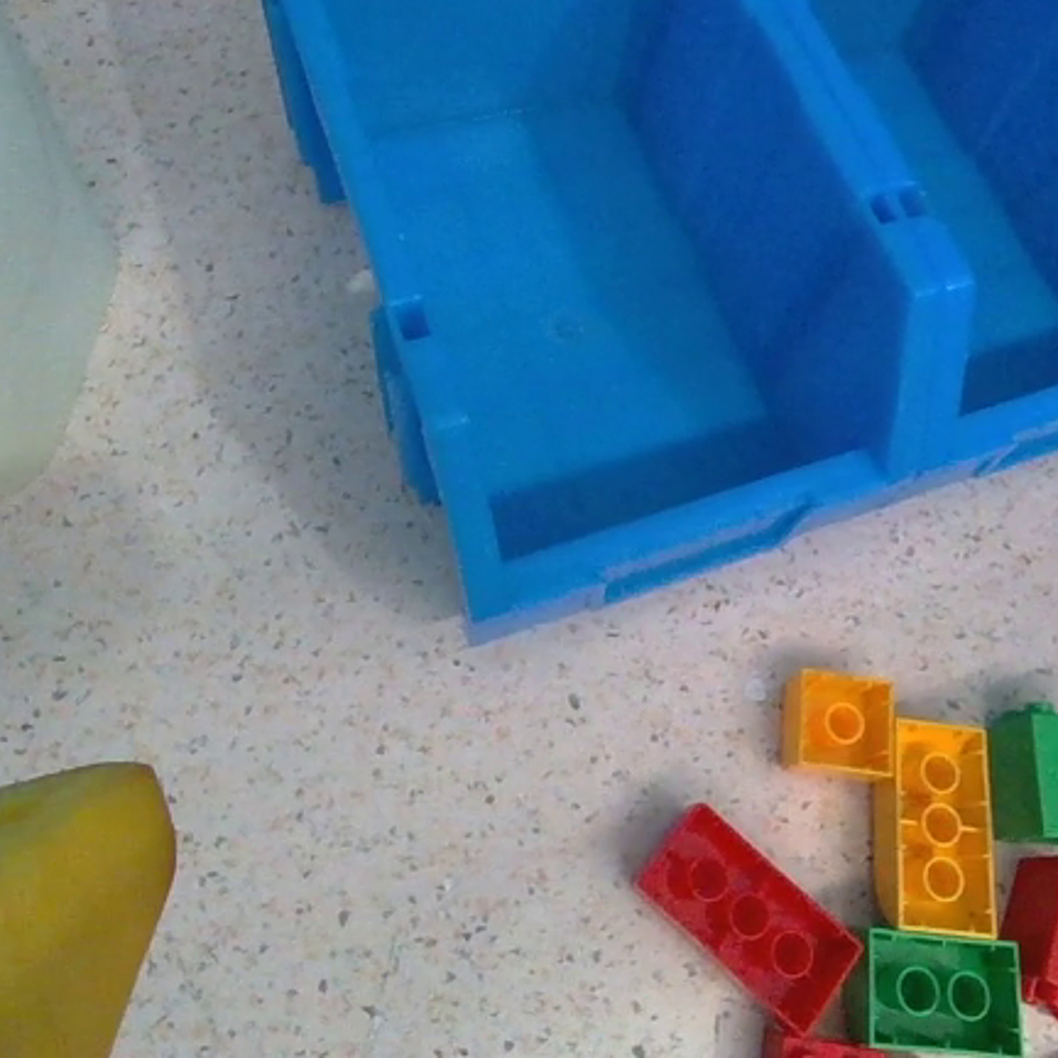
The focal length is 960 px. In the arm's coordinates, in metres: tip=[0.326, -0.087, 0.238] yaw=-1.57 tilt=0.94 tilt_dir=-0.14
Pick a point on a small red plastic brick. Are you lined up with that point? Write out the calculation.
Small red plastic brick: pixel (713, 885)
Where the gripper would land if it went straight down: (510, 894)
Gap right in the picture ≈ 0.060 m
Gap up in the picture ≈ 0.003 m
Picture right, in the arm's axes = (cos(yaw), sin(yaw)) = (cos(-1.57), sin(-1.57)) = (0.001, -1.000)
Picture up, in the arm's axes = (-sin(yaw), cos(yaw)) = (1.000, 0.001)
Move = gap right · picture right + gap up · picture up = 0.060 · (0.001, -1.000) + 0.003 · (1.000, 0.001) = (0.003, -0.060) m
Goal = tip + move = (0.326, -0.087) + (0.003, -0.060) = (0.329, -0.147) m
Distance to move = √(0.003² + (-0.060)²) = 0.060 m
Lined up (within 0.02 m)? 0.060 ≥ 0.02, so no
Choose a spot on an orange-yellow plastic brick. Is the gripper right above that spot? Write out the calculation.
Orange-yellow plastic brick: pixel (931, 811)
Where the gripper would land if it went straight down: (510, 894)
Gap right in the picture ≈ 0.133 m
Gap up in the picture ≈ 0.026 m
Picture right, in the arm's axes = (cos(yaw), sin(yaw)) = (cos(-1.57), sin(-1.57)) = (0.001, -1.000)
Picture up, in the arm's axes = (-sin(yaw), cos(yaw)) = (1.000, 0.001)
Move = gap right · picture right + gap up · picture up = 0.133 · (0.001, -1.000) + 0.026 · (1.000, 0.001) = (0.026, -0.133) m
Goal = tip + move = (0.326, -0.087) + (0.026, -0.133) = (0.352, -0.220) m
Distance to move = √(0.026² + (-0.133)²) = 0.136 m
Lined up (within 0.02 m)? 0.136 ≥ 0.02, so no
